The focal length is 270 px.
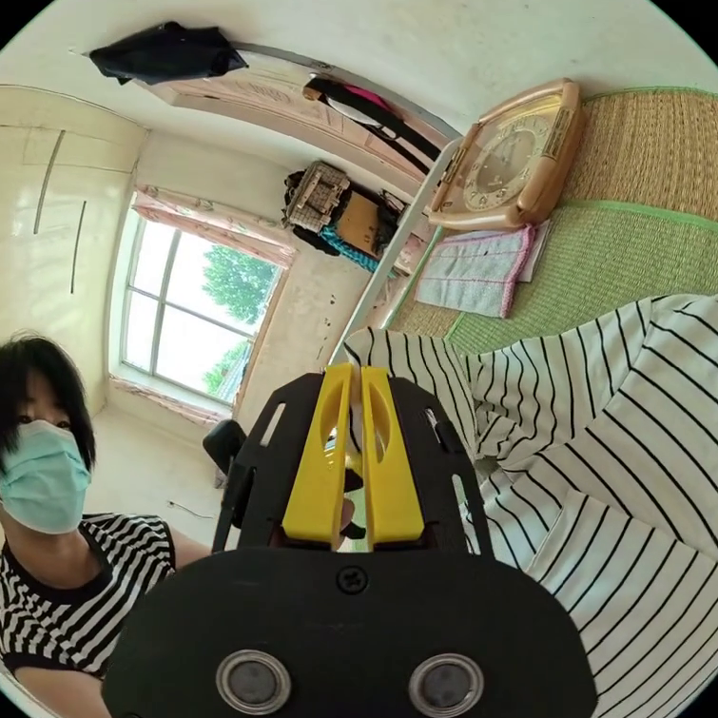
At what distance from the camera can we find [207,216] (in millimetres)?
2165

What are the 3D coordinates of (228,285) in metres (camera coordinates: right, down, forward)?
(-1.484, -0.849, 2.765)

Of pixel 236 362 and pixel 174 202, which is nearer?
pixel 174 202

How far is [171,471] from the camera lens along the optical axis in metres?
2.86

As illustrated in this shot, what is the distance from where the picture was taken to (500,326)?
1.181ft

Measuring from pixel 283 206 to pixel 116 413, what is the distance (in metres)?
3.72

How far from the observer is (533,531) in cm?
19.8

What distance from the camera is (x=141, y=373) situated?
3.15 m

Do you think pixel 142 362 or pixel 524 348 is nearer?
pixel 524 348

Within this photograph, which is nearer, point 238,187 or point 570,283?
point 570,283

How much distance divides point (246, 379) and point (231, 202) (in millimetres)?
2001

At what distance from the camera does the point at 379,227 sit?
6.084ft

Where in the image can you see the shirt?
(655, 501)

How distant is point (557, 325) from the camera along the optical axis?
0.874 ft

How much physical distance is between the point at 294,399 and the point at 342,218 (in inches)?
80.81

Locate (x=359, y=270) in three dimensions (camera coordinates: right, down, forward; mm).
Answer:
(9, -896, 2615)

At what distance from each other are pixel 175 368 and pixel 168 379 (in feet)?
0.85

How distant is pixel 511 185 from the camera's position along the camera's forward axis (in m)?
0.37
